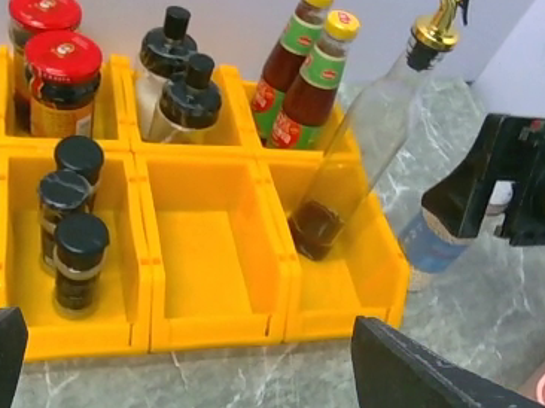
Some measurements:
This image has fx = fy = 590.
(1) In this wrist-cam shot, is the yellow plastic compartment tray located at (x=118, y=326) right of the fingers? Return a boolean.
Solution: False
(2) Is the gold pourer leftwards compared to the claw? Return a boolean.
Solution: False
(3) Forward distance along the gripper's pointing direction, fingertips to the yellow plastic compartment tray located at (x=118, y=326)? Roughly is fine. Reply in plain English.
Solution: The yellow plastic compartment tray located at (x=118, y=326) lies ahead of the gripper tips, along the gripper axis, by 17 centimetres.
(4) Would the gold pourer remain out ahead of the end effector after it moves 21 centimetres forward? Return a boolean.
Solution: True
